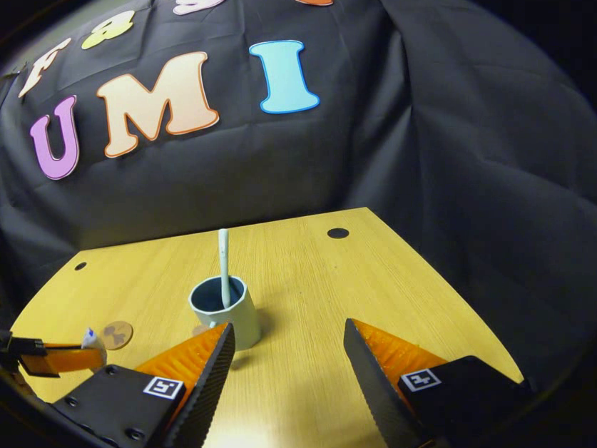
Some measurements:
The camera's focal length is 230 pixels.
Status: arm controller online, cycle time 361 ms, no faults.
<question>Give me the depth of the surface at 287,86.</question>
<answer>0.554 metres</answer>
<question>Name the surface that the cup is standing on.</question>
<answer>A light wooden tabletop.</answer>
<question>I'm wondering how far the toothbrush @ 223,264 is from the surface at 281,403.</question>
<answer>0.217 metres</answer>
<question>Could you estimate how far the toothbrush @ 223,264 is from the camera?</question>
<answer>0.282 metres</answer>
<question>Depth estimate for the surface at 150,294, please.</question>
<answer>0.394 metres</answer>
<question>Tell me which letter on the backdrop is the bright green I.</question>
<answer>The letter I on the backdrop is blue, not green.</answer>
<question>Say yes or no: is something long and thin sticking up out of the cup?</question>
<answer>Yes, a thin, pale stick-like object is standing in the cup.</answer>
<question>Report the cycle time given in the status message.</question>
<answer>The cycle time is 361 ms.</answer>
